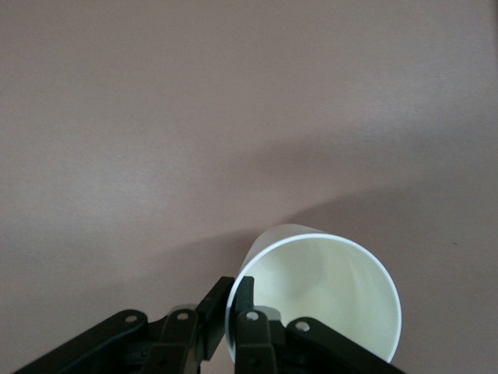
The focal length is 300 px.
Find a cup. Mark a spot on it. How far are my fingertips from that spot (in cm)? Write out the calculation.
Where the fingertips would meet: at (232, 304), depth ≈ 16.4 cm
Cup: at (312, 273), depth ≈ 21.3 cm
Ahead = object depth - fingertip depth = 21.3 - 16.4 = 4.9 cm
Right of the fingertips ≈ 5.3 cm
Down from the fingertips ≈ -0.4 cm
Straight-line distance = sqrt(ahead^2 + right^2 + down^2) = sqrt(4.9^2 + 5.3^2 + (-0.4)^2) = 7.2 cm
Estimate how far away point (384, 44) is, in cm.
24.6
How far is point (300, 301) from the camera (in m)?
0.212
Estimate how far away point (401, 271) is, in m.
0.257
